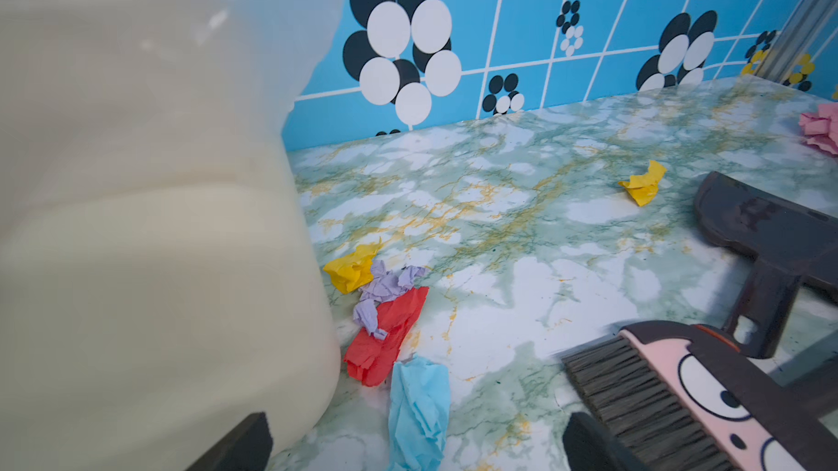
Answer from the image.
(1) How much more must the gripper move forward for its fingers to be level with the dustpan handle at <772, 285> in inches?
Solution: 6.0
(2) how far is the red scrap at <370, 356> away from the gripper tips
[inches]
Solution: 5.0
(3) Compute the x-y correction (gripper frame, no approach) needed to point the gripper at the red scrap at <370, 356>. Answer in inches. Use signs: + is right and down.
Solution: [-1.2, 2.8]
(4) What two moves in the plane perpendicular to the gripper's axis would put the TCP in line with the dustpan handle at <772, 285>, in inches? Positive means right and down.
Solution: [11.7, 2.0]
